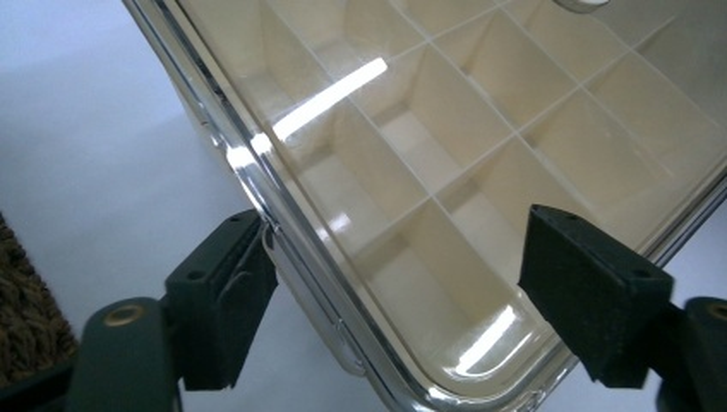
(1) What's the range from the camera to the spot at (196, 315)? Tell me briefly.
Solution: 6.6cm from the camera.
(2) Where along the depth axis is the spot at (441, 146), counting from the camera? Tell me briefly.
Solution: Looks like 21.8cm.
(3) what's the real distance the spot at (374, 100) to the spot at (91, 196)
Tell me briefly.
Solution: 14.7cm
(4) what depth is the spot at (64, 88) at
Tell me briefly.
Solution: Its depth is about 18.6cm.
